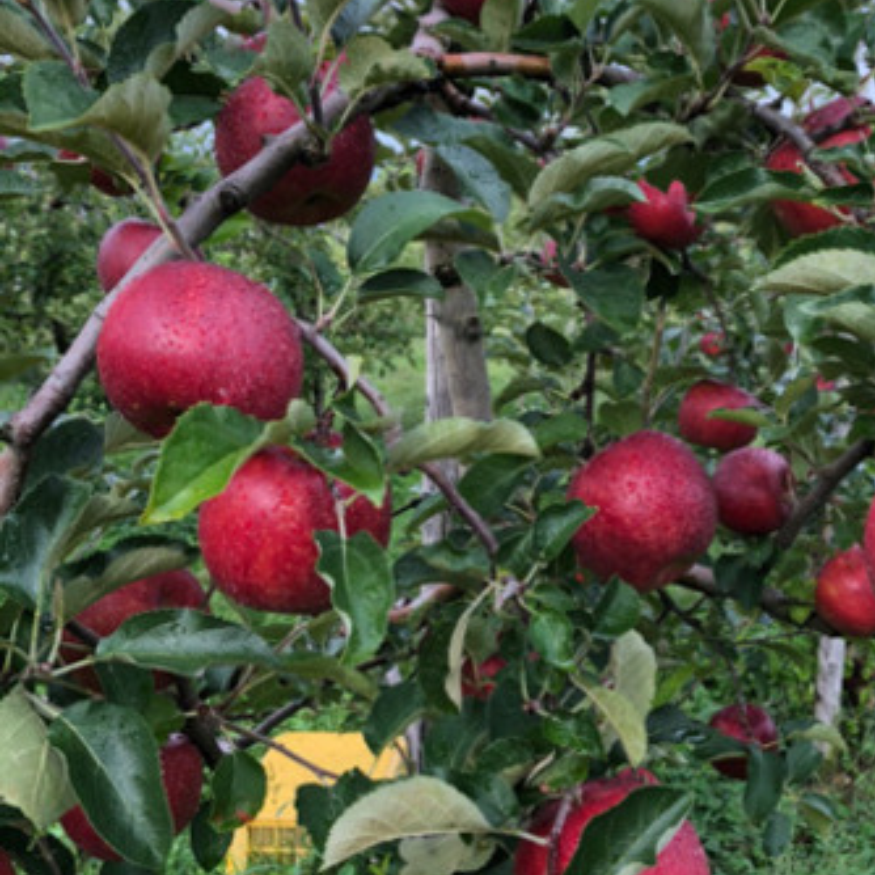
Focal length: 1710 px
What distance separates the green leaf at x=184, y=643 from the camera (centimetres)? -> 67.8 centimetres.
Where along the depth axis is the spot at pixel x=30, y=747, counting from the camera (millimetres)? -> 658 millimetres.
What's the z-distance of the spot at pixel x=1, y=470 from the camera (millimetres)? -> 689 millimetres.
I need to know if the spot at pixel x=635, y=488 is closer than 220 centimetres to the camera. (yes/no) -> Yes.
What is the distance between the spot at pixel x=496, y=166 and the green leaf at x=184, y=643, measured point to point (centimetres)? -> 28.6 centimetres.
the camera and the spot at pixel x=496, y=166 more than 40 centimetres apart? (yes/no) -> Yes.
